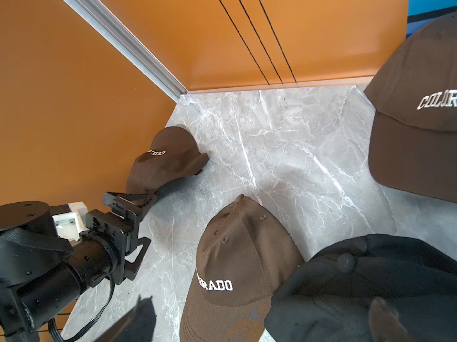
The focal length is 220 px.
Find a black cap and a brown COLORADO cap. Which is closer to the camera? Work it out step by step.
Black cap: at (316, 321), depth ≈ 15.6 cm
Brown COLORADO cap: at (174, 159), depth ≈ 45.3 cm
Depths: 15.6 < 45.3
Answer: black cap
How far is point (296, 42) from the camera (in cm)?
39.3
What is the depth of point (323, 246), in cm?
31.2
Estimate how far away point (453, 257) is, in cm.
24.1
